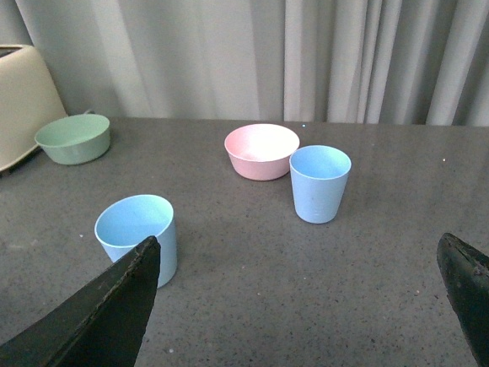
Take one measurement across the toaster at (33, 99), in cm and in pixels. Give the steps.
Real size ~ 19.1 cm
Endpoints: (33, 46), (33, 150)
Size in pixels = 150 - 46 = 104 px
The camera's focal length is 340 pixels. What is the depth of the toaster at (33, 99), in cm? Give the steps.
Distance from the camera = focal length * real size / size in pixels = 340 * 19.1 / 104 = 62.4 cm
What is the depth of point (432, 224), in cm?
44.6
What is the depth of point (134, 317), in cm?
8.3
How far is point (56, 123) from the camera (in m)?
0.628
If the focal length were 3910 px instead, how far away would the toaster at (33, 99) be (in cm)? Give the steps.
Distance from the camera = focal length * real size / size in pixels = 3910 * 19.1 / 104 = 718.1 cm
